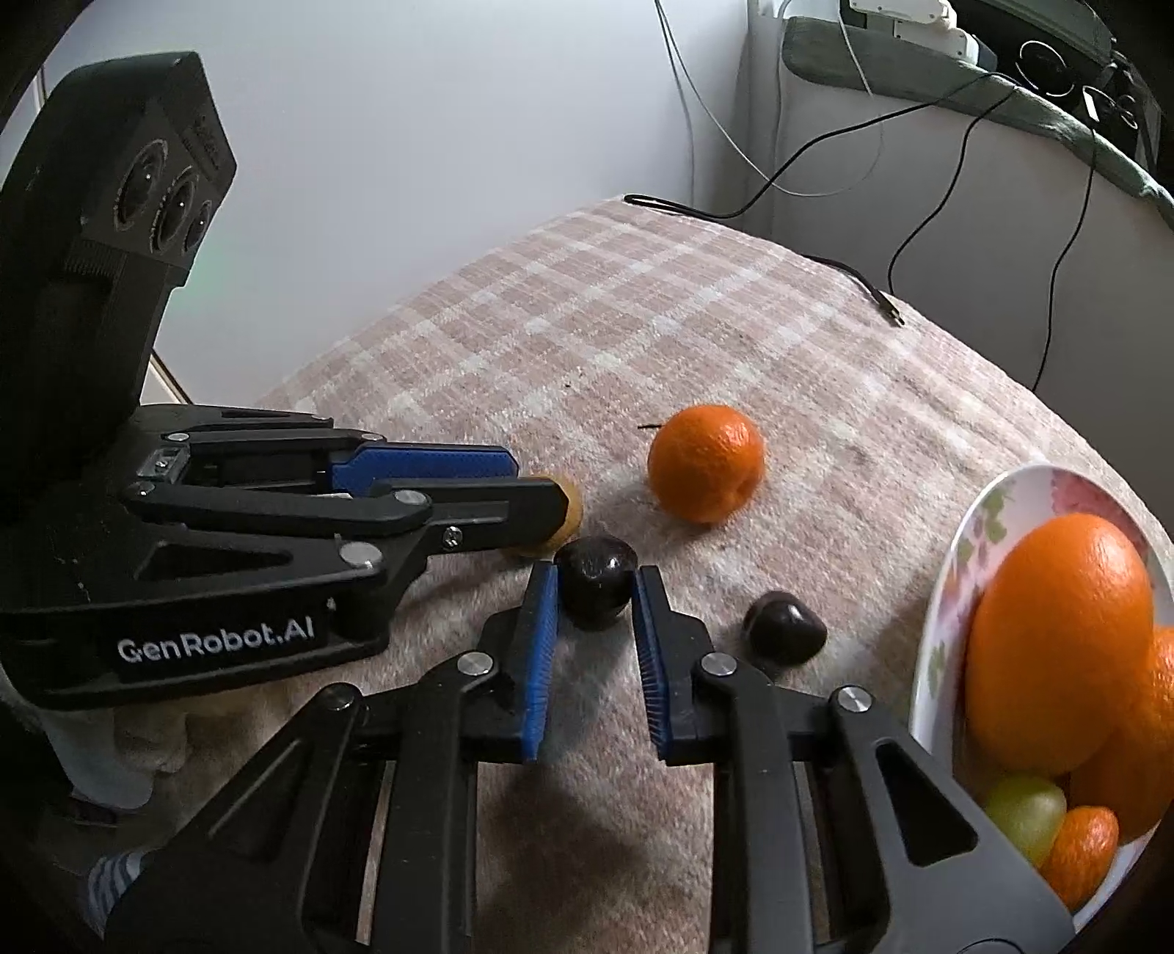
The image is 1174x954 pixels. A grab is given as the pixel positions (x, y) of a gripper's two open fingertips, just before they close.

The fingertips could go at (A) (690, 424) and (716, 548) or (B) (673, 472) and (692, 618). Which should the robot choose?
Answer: A

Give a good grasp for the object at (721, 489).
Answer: [[699, 401], [757, 575]]

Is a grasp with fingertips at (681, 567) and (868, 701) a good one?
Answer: Yes

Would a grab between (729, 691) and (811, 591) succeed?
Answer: Yes

